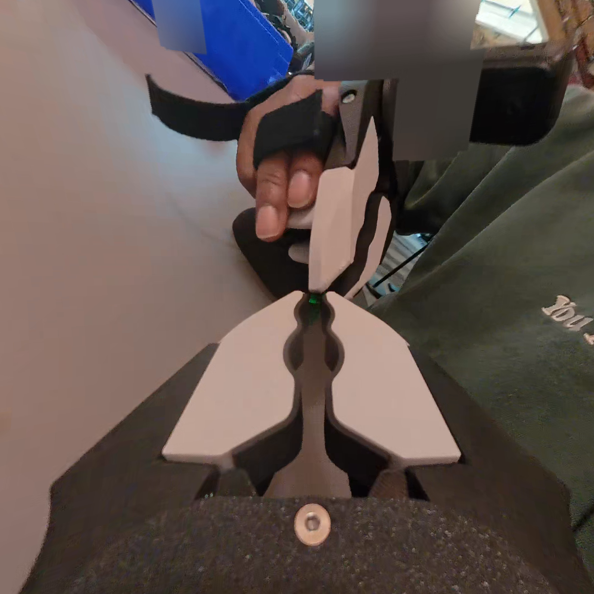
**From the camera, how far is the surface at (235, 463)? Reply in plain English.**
The z-distance from the camera to the surface at (235, 463) is 61 mm.

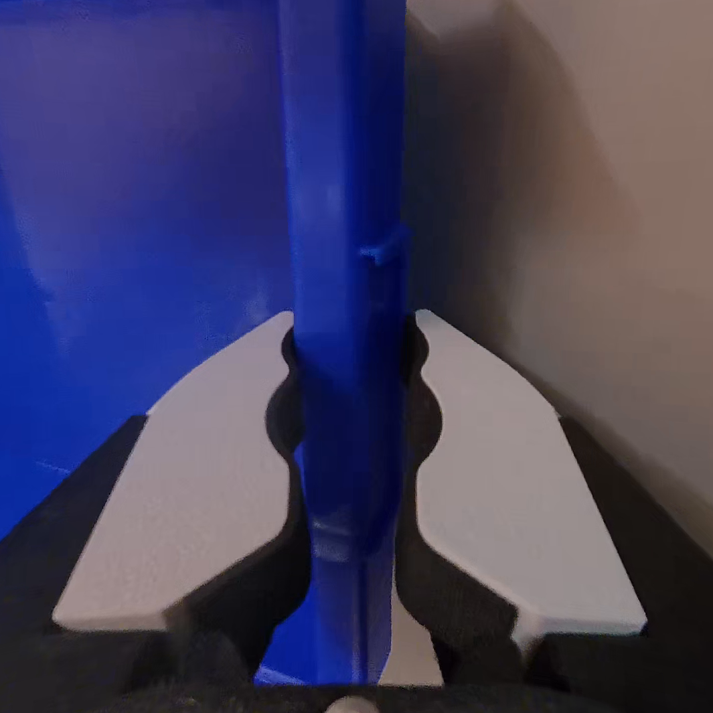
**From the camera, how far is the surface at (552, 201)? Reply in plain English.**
The z-distance from the camera to the surface at (552, 201) is 117 mm.

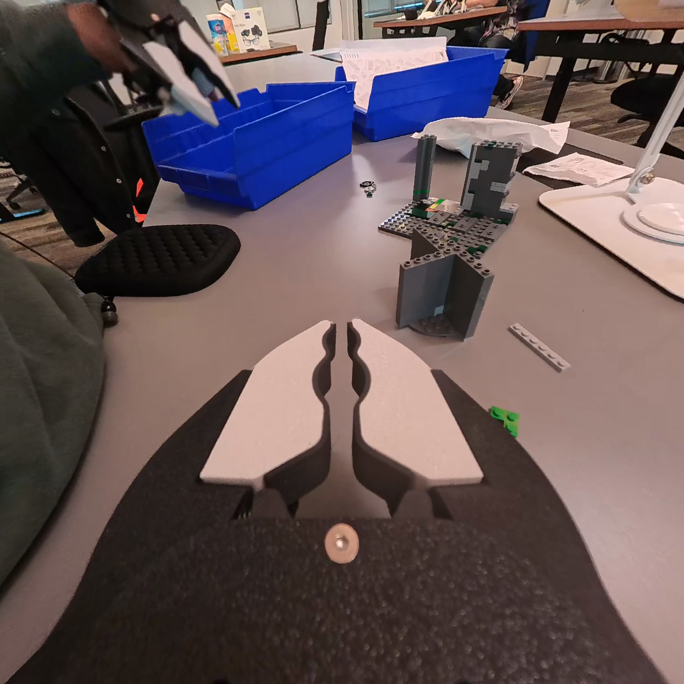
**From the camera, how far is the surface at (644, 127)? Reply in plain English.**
The z-distance from the camera to the surface at (644, 127) is 2406 mm.

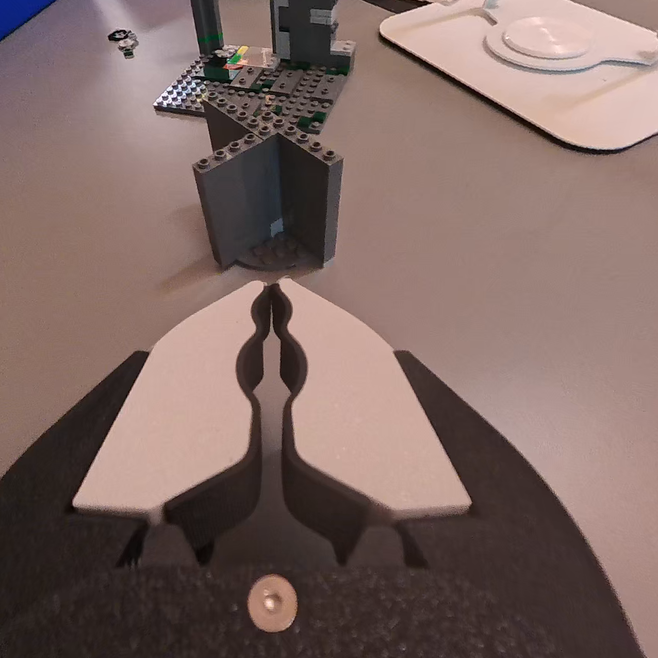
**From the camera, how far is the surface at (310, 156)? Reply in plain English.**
The z-distance from the camera to the surface at (310, 156) is 167 mm.

